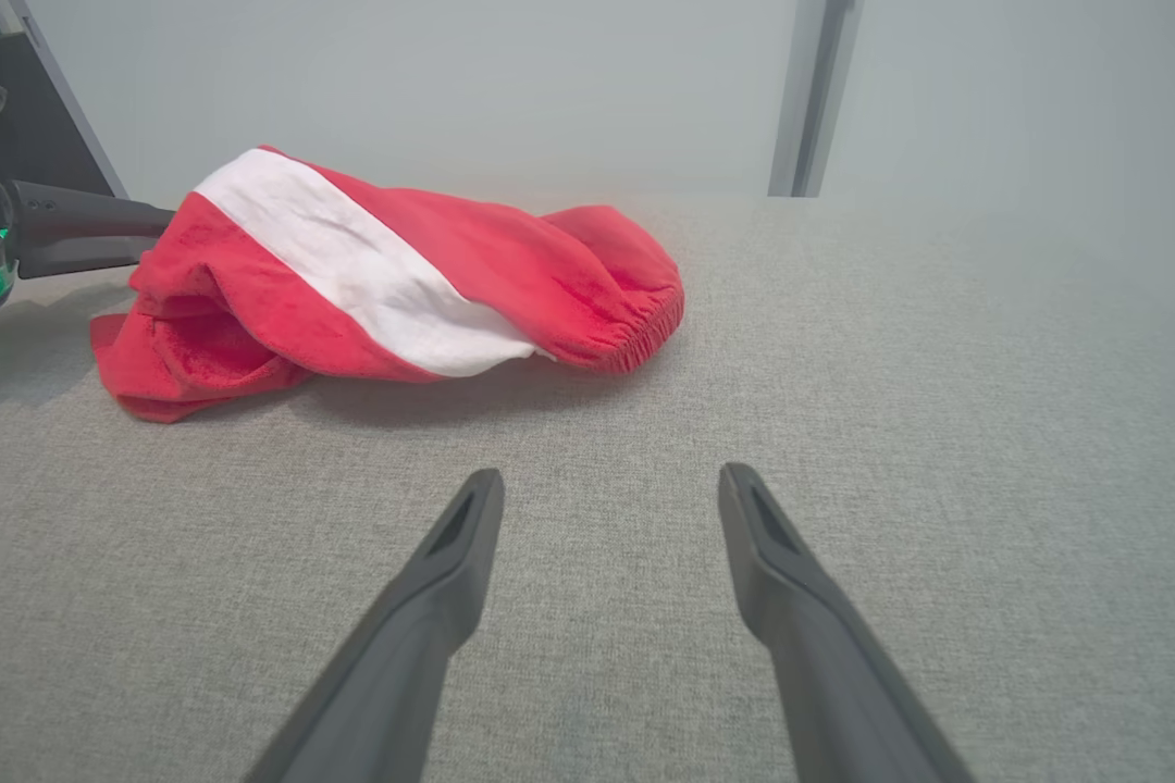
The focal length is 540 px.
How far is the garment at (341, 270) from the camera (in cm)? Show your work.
Actual size ≈ 21.0 cm
Edges: (139, 293), (650, 237)
Size in pixels = √((650 − 139)² + (293 − 237)²) = 514 px
Depth = focal length × actual size / size in pixels = 540 × 21.0 / 514 = 22.1 cm
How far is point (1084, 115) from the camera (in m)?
0.580
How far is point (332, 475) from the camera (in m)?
0.206
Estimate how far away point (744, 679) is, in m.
0.156
